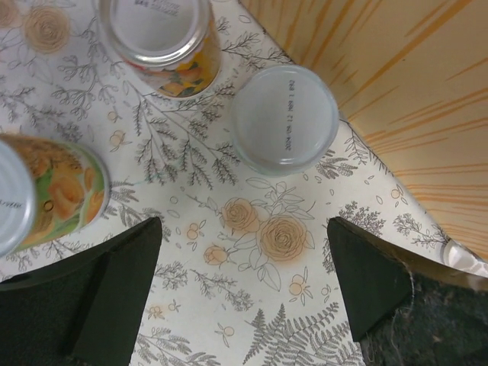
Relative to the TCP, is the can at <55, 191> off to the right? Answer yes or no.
no
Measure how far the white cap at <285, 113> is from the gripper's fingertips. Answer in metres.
0.071 m
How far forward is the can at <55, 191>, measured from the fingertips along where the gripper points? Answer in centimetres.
3.1 cm
